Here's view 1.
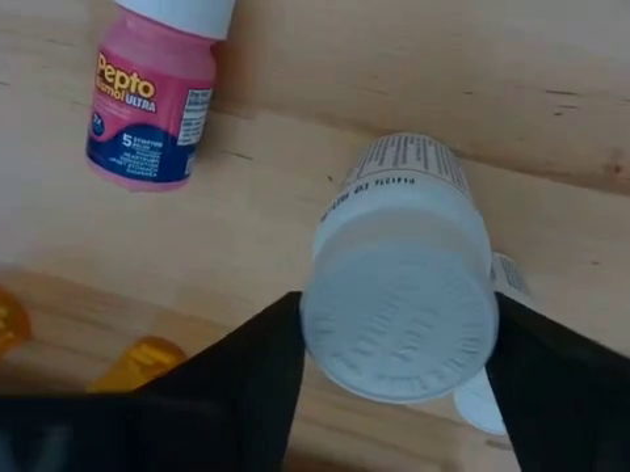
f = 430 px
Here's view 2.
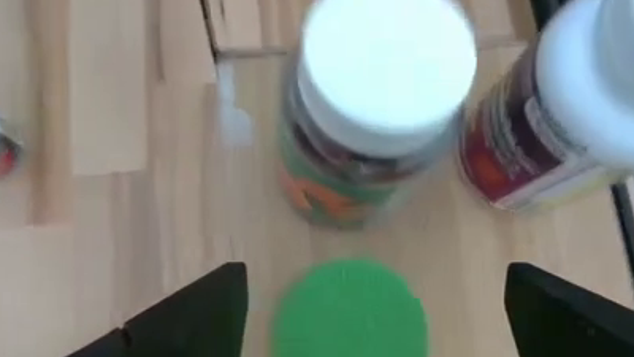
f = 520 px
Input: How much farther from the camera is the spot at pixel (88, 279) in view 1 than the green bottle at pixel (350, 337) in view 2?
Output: 3.8 inches
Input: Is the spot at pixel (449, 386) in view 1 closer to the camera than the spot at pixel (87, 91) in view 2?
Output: yes
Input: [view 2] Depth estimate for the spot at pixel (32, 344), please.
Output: about 10.3 inches
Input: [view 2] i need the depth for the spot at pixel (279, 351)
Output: about 5.4 inches
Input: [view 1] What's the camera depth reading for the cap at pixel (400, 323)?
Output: about 3.5 inches
